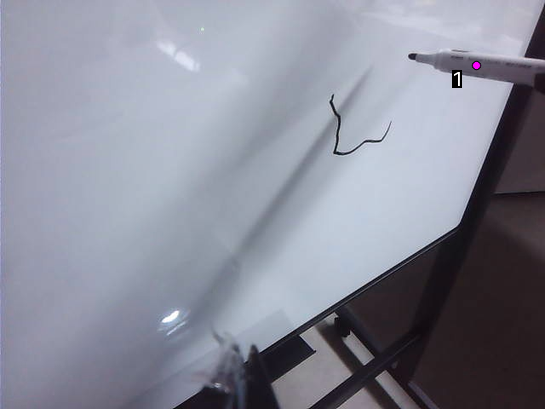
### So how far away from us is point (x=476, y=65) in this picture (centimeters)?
Point (x=476, y=65) sits about 24.3 cm away.

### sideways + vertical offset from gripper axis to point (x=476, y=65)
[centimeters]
13.0 cm right and 3.8 cm up in the gripper's own frame.

